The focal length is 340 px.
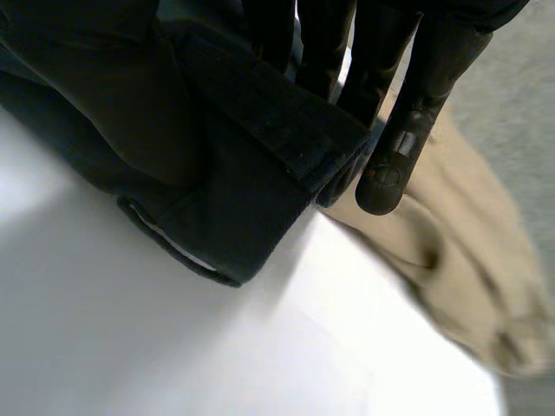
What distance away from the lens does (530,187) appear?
0.618 m

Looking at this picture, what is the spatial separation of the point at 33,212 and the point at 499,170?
0.709m

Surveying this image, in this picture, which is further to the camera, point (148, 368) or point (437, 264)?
point (437, 264)

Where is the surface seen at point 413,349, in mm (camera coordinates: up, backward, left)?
(-96, -225, -92)

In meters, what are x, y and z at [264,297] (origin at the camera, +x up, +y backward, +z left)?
(-0.048, -0.176, 0.005)

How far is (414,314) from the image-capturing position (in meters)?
0.245

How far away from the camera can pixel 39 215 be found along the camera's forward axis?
0.132 meters

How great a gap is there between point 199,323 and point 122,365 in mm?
35

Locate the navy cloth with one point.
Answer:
(252,191)

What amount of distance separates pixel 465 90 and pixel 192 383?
63.1 centimetres

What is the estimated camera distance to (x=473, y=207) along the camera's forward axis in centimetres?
25.1

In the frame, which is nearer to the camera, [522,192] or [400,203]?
[400,203]

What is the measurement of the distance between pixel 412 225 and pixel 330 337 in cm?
10.0

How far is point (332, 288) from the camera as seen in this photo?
211mm

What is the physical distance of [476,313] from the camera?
241 mm

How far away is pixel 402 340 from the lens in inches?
8.79

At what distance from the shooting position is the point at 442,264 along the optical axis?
0.761ft

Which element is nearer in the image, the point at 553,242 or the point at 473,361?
the point at 473,361
